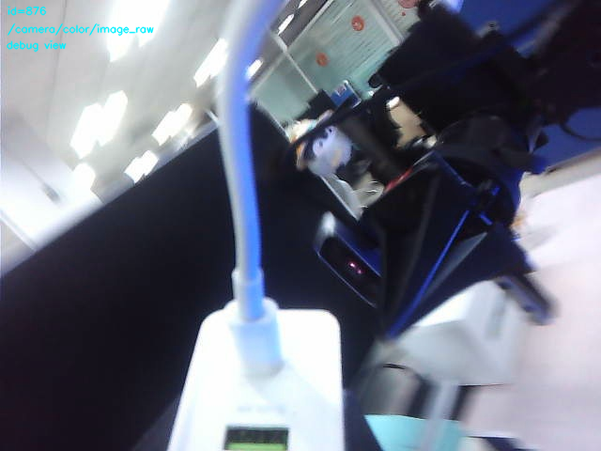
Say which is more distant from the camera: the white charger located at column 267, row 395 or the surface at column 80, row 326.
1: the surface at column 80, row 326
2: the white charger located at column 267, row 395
1
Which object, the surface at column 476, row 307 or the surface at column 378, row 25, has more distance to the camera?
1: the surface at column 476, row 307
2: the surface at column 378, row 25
2
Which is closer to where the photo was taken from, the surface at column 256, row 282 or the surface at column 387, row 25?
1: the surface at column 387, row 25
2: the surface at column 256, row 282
2
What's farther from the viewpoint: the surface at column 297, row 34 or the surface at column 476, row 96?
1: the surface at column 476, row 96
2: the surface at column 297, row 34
2
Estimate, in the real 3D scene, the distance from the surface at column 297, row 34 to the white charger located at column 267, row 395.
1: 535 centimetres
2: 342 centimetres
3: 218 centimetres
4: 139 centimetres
1
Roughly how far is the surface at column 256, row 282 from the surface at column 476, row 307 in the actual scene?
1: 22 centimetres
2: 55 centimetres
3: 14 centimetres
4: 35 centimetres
2
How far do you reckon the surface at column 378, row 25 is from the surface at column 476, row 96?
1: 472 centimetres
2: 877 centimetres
1
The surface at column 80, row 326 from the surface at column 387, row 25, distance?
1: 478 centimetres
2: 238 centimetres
1
